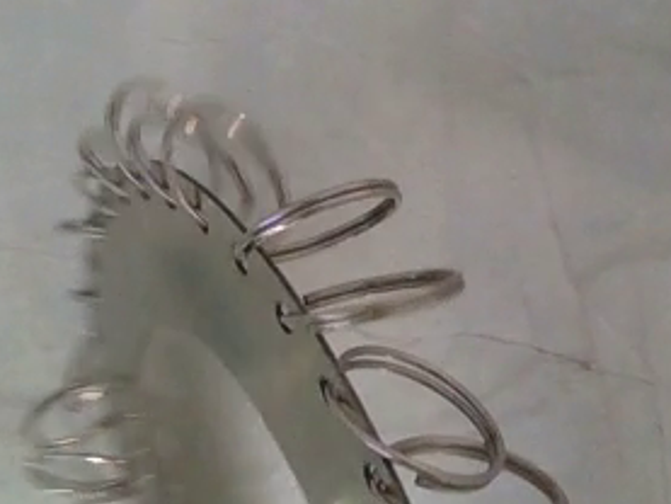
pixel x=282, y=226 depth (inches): 8
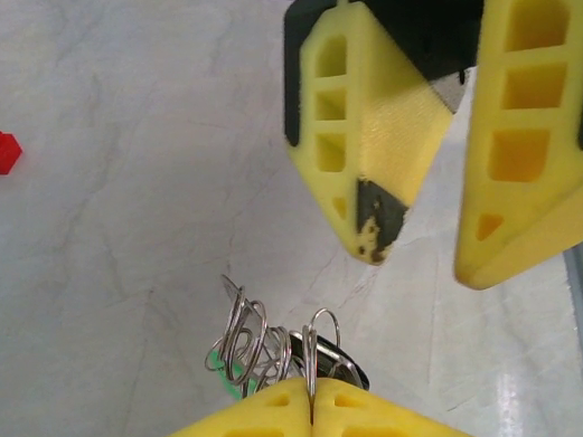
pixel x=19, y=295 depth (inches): 12
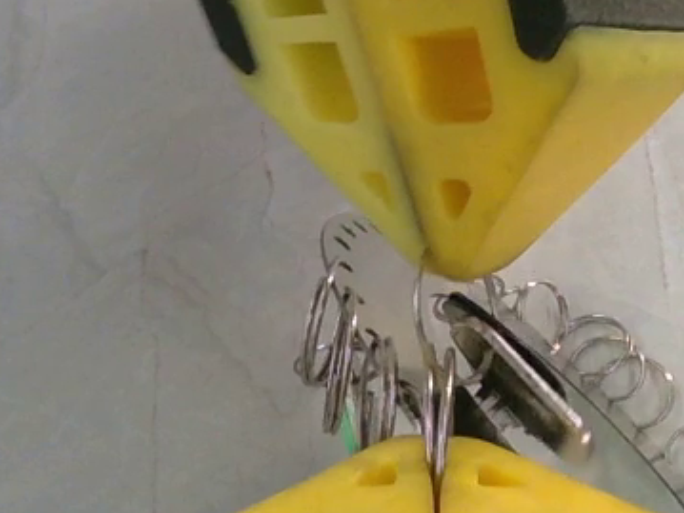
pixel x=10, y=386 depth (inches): 11
